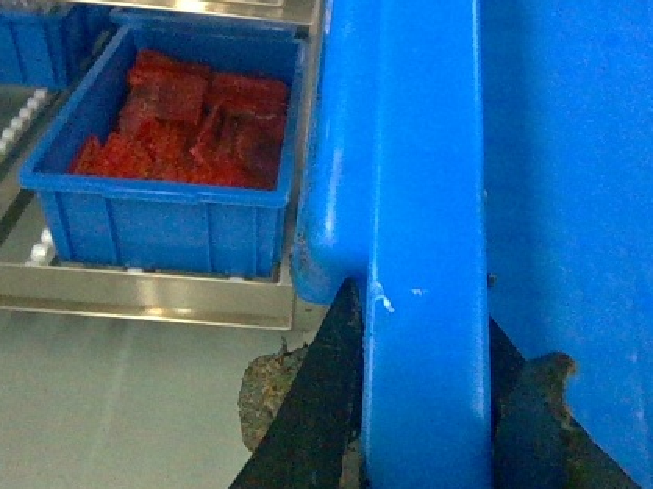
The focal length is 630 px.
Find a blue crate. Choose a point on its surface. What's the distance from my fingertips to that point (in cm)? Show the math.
Where the fingertips would meet: pixel (402, 301), depth ≈ 10.0 cm
Blue crate: pixel (107, 221), depth ≈ 80.9 cm
Forward = object depth − fingertip depth = 80.9 − 10.0 = 70.9 cm
Right of the fingertips ≈ -31.8 cm
Down from the fingertips ≈ 5.8 cm
Distance = √(forward² + right² + down²) = √(70.9² + (-31.8)² + 5.8²) = 77.9 cm
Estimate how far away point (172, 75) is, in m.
1.100
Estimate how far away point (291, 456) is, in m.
0.063
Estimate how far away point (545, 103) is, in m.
0.276
